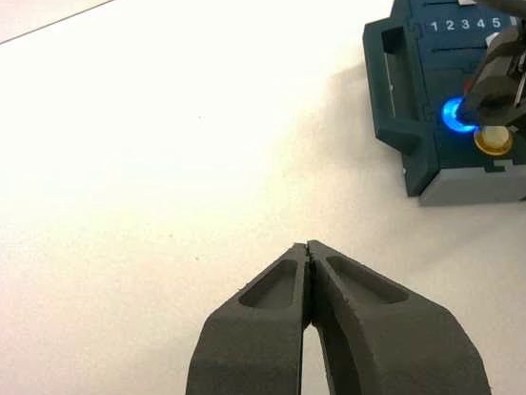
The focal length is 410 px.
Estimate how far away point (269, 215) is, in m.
0.435
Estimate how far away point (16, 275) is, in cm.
42.6
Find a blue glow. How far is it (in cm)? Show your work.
Position in the image: (454, 123)
Edges: (448, 101), (463, 132)
Size in the image = √((463 − 448)² + (132 − 101)²) = 34 px
Physical size ≈ 3.1 cm
Distance from the camera = focal length × physical size / size in the image = 410 × 3.1 / 34 = 37.4 cm
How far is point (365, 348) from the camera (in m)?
0.076
